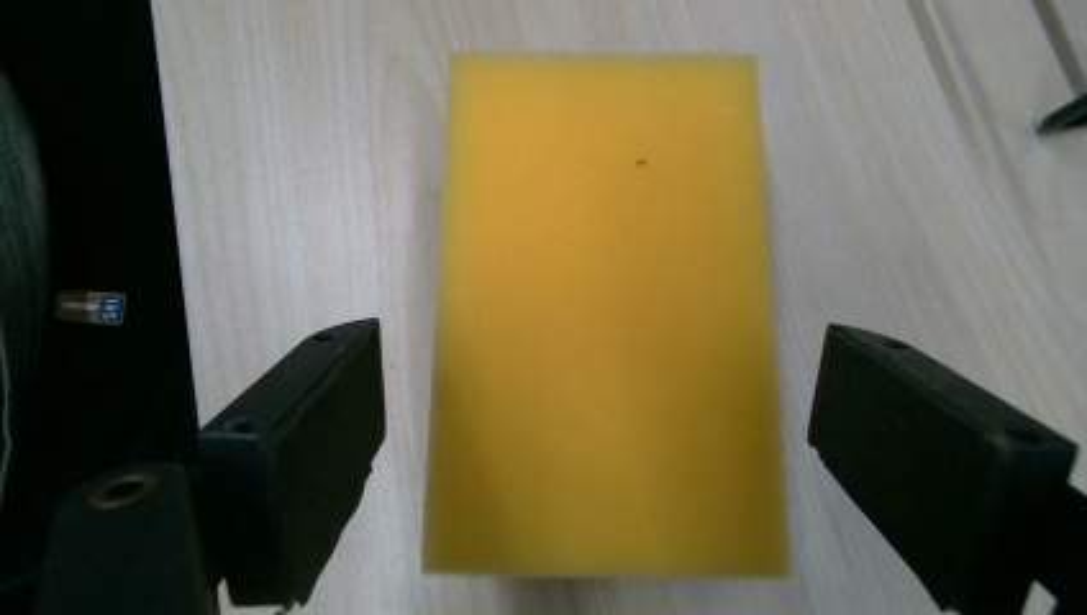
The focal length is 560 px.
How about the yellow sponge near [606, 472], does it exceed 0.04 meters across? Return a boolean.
True
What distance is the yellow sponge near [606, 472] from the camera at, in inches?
Approx. 4.2 inches
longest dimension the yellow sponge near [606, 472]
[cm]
Approx. 10.6 centimeters
